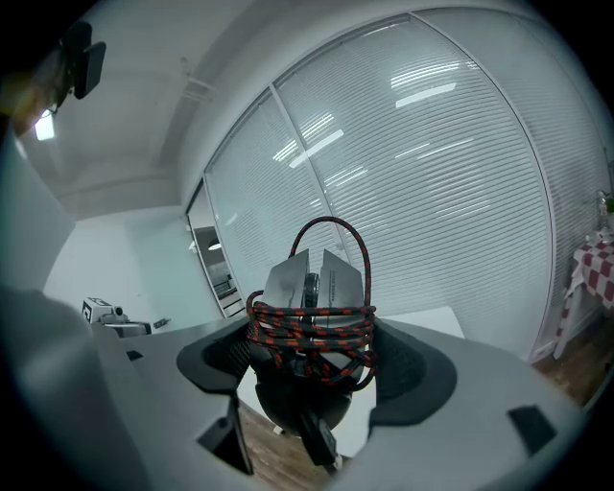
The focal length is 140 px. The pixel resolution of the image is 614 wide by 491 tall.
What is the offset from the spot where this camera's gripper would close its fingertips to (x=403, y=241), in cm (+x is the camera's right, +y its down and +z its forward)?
(47.5, -7.1, 52.7)

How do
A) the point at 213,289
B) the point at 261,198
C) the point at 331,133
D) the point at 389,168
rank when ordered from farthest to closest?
1. the point at 213,289
2. the point at 261,198
3. the point at 331,133
4. the point at 389,168

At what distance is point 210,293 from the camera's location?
197.6cm

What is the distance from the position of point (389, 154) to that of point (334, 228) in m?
0.475

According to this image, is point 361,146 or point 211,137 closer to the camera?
point 361,146

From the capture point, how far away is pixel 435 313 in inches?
22.47

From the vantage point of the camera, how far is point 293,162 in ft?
2.729

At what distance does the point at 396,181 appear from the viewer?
59.3cm

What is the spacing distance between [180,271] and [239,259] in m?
1.282

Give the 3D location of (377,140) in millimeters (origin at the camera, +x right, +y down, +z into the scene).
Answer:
(346, -517, 586)

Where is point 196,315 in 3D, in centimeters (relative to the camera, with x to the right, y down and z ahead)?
(-164.7, 104.1, 171.0)

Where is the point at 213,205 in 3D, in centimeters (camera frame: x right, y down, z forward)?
(-103.9, -43.3, 141.0)

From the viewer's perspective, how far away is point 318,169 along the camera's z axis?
762mm

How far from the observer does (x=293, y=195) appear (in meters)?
0.882

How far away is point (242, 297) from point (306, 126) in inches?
65.80

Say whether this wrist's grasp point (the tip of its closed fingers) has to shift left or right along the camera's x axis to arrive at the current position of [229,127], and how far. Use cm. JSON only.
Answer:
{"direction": "left", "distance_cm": 69.1}

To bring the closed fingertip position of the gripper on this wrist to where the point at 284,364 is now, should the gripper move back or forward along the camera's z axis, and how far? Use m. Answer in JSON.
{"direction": "back", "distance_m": 0.019}

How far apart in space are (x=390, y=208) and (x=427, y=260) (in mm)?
314

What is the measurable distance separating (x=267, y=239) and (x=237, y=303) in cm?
218.6

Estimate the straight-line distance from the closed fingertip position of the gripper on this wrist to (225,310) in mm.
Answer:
2950

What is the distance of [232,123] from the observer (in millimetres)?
970

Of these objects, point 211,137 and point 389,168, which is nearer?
point 389,168

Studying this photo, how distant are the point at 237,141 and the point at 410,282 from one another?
1.646 meters

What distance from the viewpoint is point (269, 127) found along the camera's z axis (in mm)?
859

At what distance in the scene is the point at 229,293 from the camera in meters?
2.568

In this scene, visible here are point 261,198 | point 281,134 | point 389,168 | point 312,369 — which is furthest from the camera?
point 261,198
